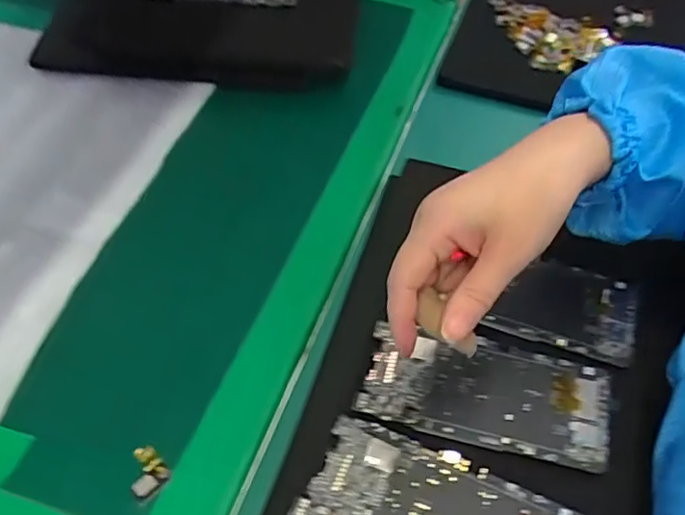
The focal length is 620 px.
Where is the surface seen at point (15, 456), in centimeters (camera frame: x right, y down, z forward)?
(-20.3, 12.5, 39.3)

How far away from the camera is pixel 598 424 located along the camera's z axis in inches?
14.58

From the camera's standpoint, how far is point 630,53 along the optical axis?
356 millimetres

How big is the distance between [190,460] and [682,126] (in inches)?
13.55

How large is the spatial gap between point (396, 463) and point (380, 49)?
49.2 centimetres

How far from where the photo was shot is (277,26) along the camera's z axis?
61.0 centimetres

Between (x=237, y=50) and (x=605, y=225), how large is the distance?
39.0cm

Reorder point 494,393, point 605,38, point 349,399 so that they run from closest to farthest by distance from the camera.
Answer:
point 494,393 < point 349,399 < point 605,38

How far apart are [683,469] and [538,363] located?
11.3cm

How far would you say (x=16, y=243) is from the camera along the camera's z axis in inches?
18.84

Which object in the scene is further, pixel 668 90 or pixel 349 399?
pixel 349 399

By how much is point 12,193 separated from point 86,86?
0.430 feet

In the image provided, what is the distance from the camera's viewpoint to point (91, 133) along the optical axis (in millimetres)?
549

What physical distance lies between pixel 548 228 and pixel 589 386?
141 millimetres

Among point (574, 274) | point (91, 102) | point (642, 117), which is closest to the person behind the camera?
point (642, 117)

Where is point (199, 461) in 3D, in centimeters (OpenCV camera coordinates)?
(-9.0, 13.0, 39.1)

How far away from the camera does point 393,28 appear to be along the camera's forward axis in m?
0.69

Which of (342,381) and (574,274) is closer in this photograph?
(574,274)

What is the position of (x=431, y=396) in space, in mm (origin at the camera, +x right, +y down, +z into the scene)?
(57, 88, 386)

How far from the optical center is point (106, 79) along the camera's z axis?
59.6 cm

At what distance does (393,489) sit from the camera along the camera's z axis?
13.88 inches

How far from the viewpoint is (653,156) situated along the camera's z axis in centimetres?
32.0

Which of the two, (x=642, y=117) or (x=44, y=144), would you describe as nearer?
(x=642, y=117)
